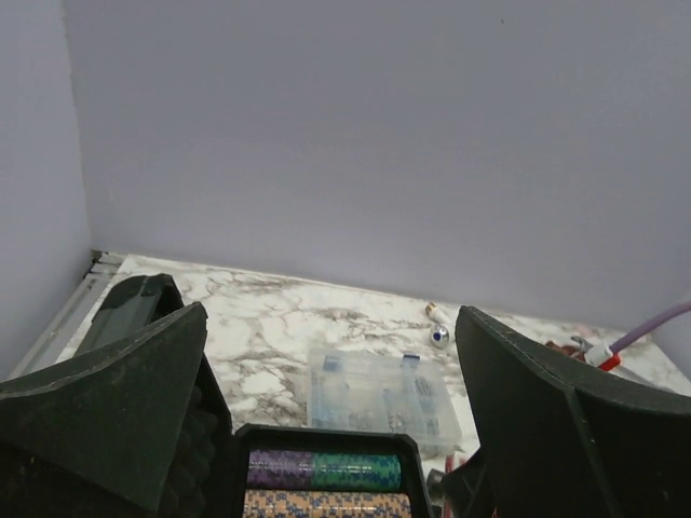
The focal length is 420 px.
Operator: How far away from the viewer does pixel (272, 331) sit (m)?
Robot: About 0.676 m
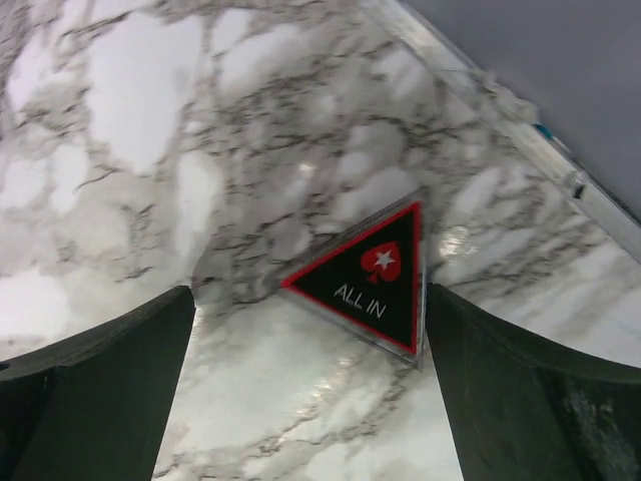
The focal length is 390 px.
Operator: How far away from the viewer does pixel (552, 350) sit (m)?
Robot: About 0.083 m
